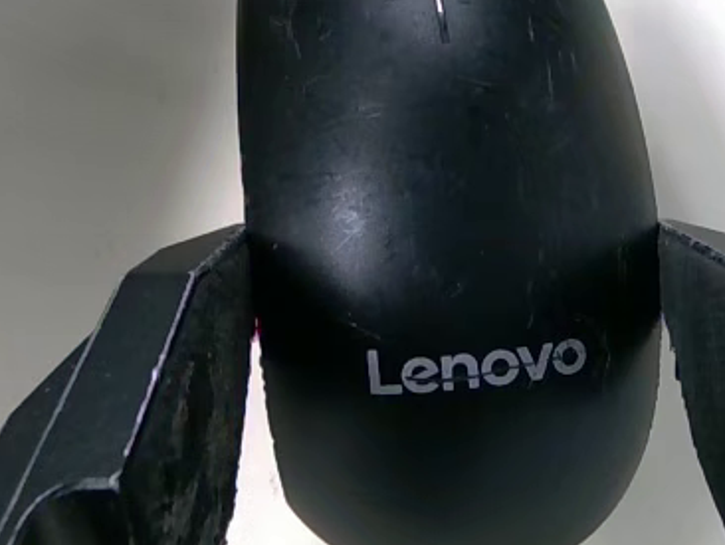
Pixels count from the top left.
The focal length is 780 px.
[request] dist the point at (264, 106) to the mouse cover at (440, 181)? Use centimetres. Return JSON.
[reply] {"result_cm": 2.9}
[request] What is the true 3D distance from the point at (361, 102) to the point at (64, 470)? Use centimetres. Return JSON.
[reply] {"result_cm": 5.8}
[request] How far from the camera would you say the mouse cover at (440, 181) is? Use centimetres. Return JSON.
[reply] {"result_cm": 9.5}
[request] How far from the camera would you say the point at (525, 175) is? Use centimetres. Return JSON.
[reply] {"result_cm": 9.6}
